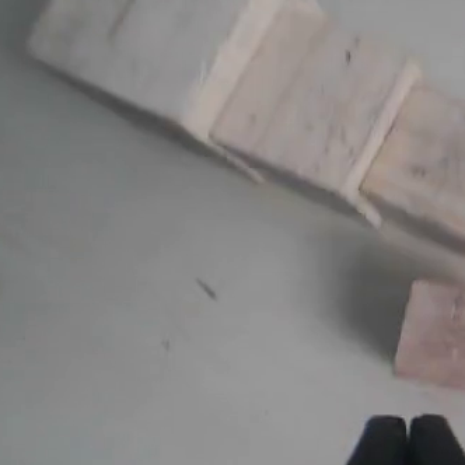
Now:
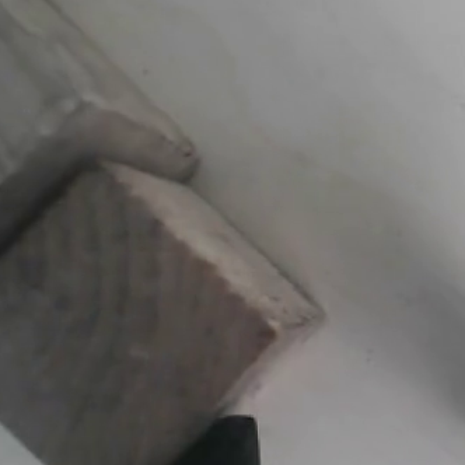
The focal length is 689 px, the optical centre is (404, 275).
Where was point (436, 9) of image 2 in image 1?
out of view
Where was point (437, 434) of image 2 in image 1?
out of view
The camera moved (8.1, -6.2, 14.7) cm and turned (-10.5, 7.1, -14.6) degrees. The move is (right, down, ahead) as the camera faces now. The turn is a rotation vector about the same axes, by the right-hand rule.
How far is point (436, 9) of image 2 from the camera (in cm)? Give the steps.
In image 1: out of view, so can't triangulate
Estimated depth ~ 14.6 cm
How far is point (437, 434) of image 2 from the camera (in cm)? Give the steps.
In image 1: out of view, so can't triangulate
Estimated depth ~ 14.4 cm
